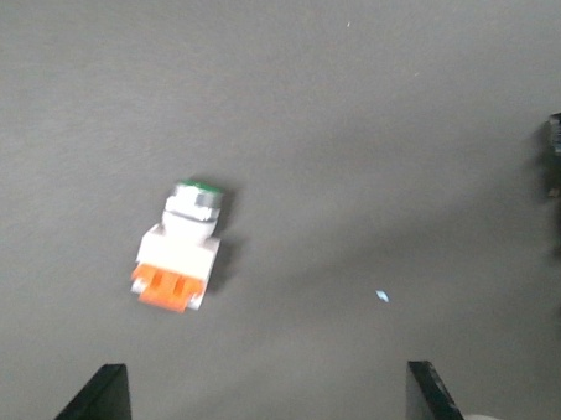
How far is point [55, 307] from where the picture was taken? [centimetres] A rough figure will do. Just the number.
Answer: 28
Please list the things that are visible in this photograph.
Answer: Push-button switch, gripper fingers, blue scrap, dark object at right edge, grey surface
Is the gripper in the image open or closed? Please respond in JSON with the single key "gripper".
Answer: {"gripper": "open"}
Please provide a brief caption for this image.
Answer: Electrical component on a plain grey surface
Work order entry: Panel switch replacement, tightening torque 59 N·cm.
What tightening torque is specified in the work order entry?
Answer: The specified tightening torque is 59 N·cm.
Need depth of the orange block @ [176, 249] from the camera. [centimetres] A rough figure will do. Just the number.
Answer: 25
